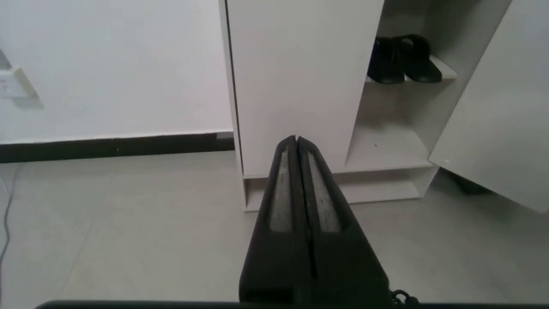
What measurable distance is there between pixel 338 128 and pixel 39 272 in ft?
2.773

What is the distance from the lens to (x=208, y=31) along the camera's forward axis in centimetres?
77.3

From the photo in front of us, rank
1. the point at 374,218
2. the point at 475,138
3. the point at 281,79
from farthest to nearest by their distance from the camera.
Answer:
the point at 374,218 > the point at 475,138 > the point at 281,79

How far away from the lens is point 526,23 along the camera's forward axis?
1.717 ft

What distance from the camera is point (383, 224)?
32.89 inches

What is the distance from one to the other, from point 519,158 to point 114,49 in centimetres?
106.3

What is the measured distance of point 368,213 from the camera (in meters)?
0.861

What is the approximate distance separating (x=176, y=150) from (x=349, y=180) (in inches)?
24.43

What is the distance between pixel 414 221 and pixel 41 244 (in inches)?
42.60

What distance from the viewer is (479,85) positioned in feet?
2.025

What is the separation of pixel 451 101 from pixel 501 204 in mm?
440

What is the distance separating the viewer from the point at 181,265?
2.416 ft

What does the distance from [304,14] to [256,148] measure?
0.996 feet

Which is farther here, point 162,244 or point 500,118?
point 162,244

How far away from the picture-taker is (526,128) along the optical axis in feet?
1.966

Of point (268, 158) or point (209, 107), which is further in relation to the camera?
point (209, 107)

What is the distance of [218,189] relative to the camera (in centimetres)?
91.9

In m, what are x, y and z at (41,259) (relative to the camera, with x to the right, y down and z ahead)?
(-0.623, 0.272, 0.750)

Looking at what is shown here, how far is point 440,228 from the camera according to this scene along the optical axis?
2.715 feet

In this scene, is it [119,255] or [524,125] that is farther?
[119,255]

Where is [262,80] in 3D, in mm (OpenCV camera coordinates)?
(-20, -153, 548)

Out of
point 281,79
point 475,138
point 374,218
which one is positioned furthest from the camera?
point 374,218

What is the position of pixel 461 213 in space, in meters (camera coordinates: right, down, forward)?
(0.589, 0.171, 0.869)
